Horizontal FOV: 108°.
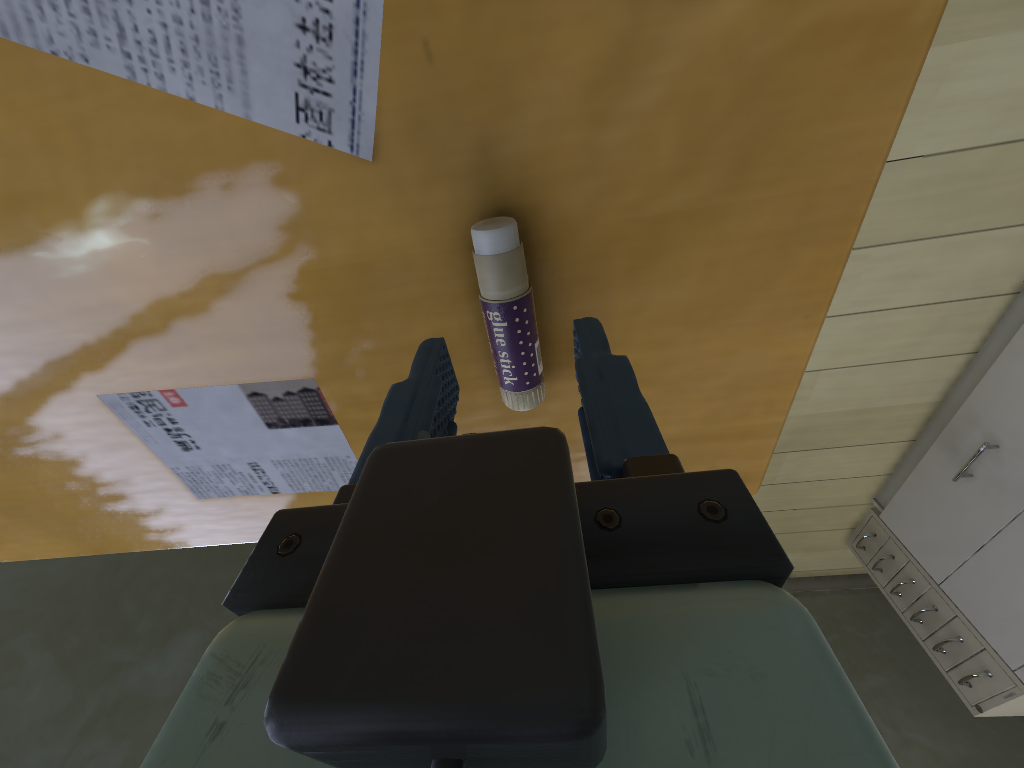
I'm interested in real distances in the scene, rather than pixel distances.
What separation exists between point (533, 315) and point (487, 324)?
22 millimetres

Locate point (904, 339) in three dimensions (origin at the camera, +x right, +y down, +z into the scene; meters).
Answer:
(1.146, -0.130, 1.086)

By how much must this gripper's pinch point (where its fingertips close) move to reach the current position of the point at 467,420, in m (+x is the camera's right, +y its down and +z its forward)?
(-0.029, 0.035, 0.084)

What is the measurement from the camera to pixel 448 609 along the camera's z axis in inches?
1.48

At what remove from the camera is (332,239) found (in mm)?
174

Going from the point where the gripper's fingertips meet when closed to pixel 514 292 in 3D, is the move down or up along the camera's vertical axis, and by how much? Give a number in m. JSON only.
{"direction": "up", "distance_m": 0.029}

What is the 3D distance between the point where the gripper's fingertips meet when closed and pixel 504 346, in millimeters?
23

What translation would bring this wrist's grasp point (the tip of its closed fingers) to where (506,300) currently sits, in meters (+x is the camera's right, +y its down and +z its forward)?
(-0.003, -0.025, 0.007)

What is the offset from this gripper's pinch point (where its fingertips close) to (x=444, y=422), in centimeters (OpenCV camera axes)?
(-2.5, 2.6, -2.2)

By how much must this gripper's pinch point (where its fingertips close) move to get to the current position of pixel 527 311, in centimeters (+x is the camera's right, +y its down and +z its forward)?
(0.7, -2.2, 1.4)

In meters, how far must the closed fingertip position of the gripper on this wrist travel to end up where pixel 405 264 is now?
0.073

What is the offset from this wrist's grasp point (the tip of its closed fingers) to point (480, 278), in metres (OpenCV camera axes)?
(-0.014, -0.035, 0.007)

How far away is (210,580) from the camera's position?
0.875 metres

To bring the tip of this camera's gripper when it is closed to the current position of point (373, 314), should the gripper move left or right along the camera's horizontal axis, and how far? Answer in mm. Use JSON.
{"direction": "left", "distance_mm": 73}

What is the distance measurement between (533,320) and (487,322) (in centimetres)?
2.2

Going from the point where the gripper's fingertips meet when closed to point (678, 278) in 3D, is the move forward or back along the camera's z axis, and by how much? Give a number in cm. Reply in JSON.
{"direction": "forward", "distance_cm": 2.5}

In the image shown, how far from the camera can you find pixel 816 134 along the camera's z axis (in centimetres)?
14.7

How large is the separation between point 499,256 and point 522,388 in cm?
6.9

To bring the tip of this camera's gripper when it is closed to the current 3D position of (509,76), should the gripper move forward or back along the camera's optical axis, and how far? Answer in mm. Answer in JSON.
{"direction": "back", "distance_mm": 21}

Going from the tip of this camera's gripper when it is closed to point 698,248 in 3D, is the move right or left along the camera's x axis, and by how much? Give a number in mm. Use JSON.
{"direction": "right", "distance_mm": 87}
